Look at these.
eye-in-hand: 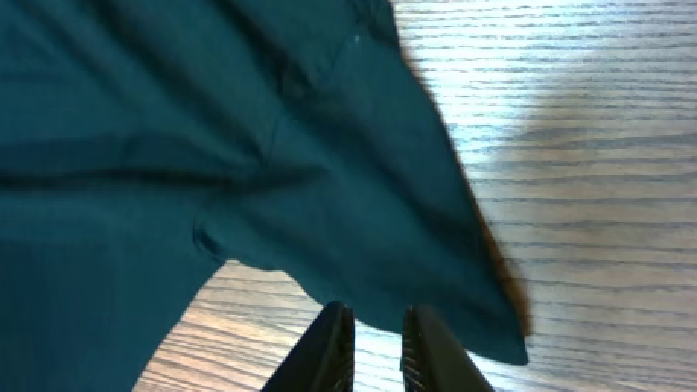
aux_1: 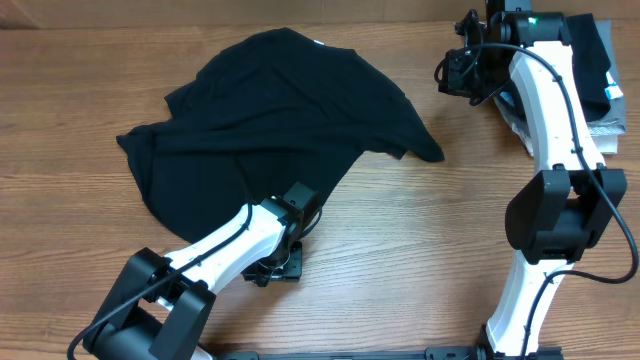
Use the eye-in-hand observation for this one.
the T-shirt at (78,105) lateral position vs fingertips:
17.9 cm left
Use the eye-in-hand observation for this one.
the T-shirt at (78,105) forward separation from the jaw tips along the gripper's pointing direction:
20.4 cm
